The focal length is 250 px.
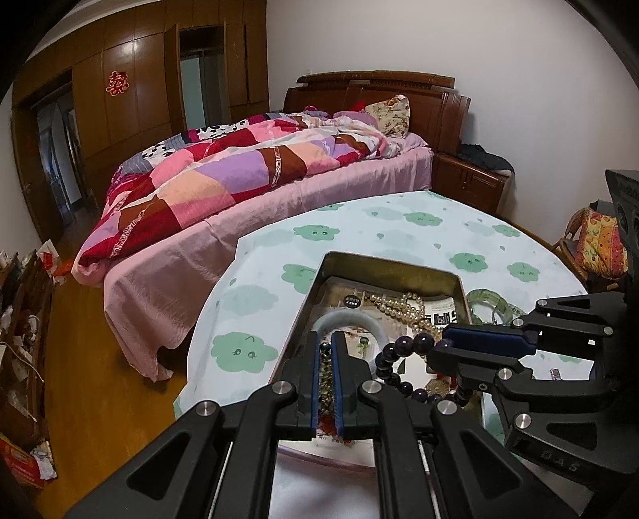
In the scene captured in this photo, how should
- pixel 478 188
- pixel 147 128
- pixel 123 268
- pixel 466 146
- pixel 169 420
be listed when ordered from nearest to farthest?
pixel 123 268 < pixel 169 420 < pixel 478 188 < pixel 466 146 < pixel 147 128

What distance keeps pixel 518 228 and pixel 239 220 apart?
194.5 centimetres

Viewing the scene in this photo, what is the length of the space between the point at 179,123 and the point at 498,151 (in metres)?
3.195

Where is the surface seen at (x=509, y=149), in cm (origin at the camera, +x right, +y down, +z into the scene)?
(136.8, -91.6, 122.4)

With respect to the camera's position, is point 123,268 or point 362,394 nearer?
point 362,394

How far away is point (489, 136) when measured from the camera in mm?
1291

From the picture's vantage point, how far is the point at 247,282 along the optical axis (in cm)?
28.2

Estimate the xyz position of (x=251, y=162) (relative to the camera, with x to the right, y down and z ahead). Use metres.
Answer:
(-0.263, -0.418, 0.816)

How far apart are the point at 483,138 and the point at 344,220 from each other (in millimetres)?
1782

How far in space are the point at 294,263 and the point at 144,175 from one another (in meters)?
1.163

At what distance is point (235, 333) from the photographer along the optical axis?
22.5cm

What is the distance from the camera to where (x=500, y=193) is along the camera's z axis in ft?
3.826

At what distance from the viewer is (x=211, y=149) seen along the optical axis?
2.955ft

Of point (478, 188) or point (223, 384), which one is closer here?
point (223, 384)

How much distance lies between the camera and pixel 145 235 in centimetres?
59.6

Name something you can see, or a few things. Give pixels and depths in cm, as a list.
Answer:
- bed (239, 176): 77.5 cm

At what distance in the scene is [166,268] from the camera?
629 mm

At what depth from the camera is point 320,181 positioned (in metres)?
0.961
